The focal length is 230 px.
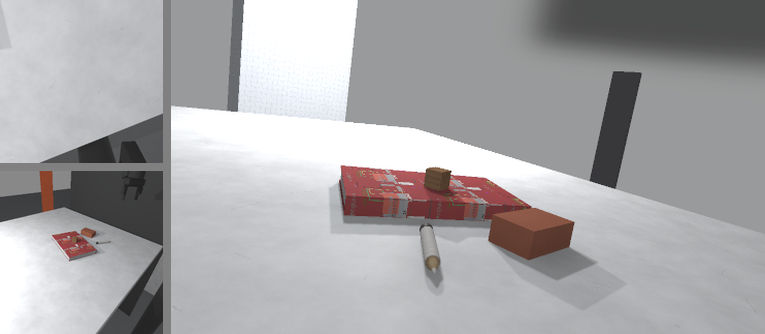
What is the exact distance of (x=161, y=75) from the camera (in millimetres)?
380

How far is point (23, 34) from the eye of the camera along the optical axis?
0.344 m

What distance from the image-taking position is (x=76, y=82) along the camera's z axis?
37.4 cm

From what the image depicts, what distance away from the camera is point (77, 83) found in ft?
1.229

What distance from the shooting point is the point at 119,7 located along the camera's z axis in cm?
34.3

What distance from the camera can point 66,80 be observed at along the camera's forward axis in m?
0.371
